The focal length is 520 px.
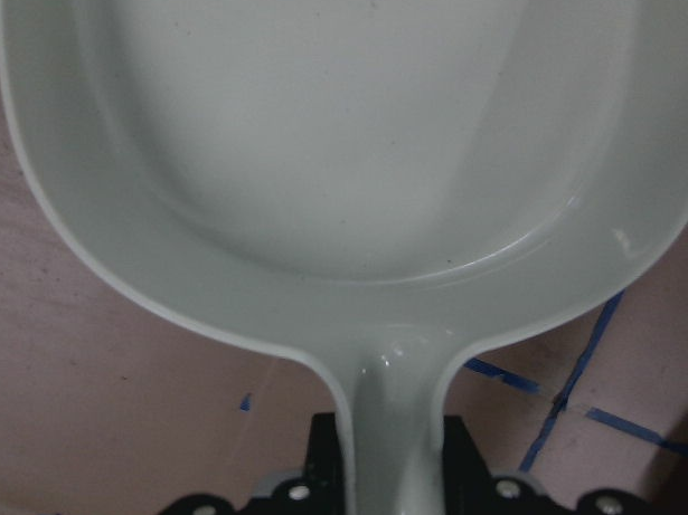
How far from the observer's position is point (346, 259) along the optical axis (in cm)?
19.9

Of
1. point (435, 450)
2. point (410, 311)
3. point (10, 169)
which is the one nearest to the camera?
point (435, 450)

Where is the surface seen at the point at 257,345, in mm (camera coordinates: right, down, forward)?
(-25, 26, 151)

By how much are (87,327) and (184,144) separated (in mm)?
246

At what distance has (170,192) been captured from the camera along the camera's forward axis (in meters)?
0.19

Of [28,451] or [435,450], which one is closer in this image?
[435,450]

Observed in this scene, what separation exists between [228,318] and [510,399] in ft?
1.09

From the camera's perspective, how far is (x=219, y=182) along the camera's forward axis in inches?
7.72

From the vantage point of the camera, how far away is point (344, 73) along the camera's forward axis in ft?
0.64

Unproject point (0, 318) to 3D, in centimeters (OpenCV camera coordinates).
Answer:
(-24.7, 4.4, 37.5)

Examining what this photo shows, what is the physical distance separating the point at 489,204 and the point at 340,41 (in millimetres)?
83

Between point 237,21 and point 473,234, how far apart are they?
0.12 meters

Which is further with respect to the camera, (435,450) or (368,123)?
(368,123)

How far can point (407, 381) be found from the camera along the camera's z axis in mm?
147

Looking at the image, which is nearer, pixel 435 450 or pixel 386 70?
pixel 435 450

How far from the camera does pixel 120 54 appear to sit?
0.19 m

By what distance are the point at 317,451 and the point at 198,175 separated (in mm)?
112

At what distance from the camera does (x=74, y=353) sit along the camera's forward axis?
385mm

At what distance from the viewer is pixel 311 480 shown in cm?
11.7

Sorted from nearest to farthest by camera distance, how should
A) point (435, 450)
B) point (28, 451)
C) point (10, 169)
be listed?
1. point (435, 450)
2. point (10, 169)
3. point (28, 451)

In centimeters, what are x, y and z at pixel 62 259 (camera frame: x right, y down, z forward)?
(-20.0, 0.2, 37.2)

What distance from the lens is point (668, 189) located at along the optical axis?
0.18 m

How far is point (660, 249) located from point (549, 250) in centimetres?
3.6
